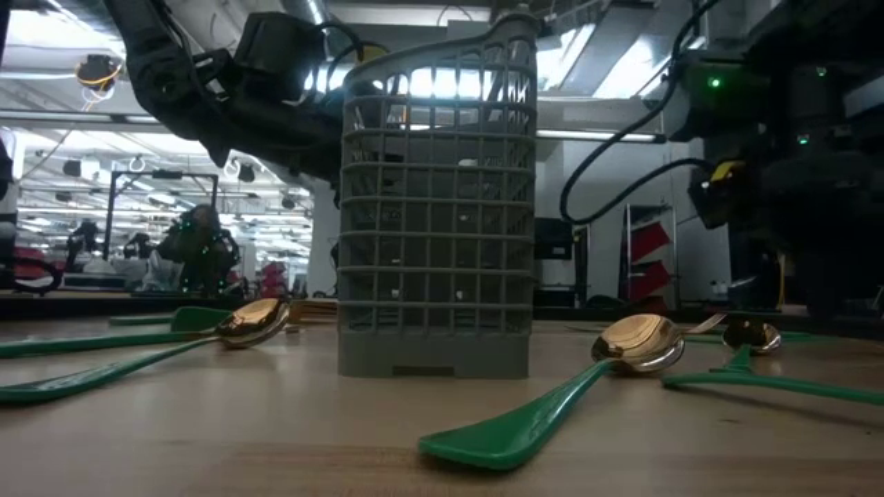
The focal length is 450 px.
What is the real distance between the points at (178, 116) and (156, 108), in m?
0.019
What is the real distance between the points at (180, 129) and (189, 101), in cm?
2.9
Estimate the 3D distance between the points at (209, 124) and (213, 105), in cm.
1.9
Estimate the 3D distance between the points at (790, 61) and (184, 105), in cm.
53.0
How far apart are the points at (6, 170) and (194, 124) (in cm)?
17.8
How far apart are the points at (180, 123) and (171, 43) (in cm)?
6.9
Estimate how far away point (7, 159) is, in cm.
41.0
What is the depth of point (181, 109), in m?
0.389
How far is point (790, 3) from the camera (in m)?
0.369
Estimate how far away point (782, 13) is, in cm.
37.1
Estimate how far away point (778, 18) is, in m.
0.377
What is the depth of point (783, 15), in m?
0.370
